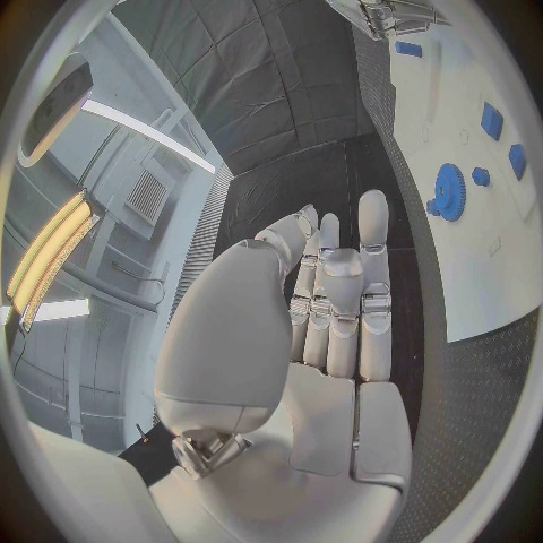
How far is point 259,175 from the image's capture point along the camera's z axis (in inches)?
46.43

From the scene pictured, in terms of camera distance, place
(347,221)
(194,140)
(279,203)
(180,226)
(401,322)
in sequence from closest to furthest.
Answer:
1. (401,322)
2. (347,221)
3. (279,203)
4. (180,226)
5. (194,140)

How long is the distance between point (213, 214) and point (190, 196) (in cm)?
86.6

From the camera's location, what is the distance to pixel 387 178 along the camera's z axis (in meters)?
0.739

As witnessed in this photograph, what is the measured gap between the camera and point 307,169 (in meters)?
0.998

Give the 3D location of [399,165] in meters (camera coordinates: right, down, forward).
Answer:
(0.311, -0.211, 0.265)

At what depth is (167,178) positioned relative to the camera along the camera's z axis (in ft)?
5.464

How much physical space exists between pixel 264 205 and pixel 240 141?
0.557 meters

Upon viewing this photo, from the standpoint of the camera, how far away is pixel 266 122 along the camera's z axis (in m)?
0.970

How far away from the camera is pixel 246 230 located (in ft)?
3.387

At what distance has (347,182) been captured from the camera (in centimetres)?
83.1

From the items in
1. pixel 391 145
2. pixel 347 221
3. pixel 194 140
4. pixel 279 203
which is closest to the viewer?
pixel 391 145

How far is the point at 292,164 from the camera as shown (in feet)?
3.525

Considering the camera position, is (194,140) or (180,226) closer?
(180,226)

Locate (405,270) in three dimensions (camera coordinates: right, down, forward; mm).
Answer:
(660, -7, 597)

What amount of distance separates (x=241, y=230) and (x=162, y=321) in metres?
1.117

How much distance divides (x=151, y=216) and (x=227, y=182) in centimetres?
113.8

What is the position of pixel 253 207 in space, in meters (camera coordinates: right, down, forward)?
(-0.144, -0.382, 1.075)

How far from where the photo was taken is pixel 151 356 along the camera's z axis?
1173 mm

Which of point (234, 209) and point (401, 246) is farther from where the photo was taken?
point (234, 209)

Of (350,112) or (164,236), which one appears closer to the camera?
(350,112)

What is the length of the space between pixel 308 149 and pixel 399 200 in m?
0.754

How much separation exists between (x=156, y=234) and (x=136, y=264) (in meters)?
0.432
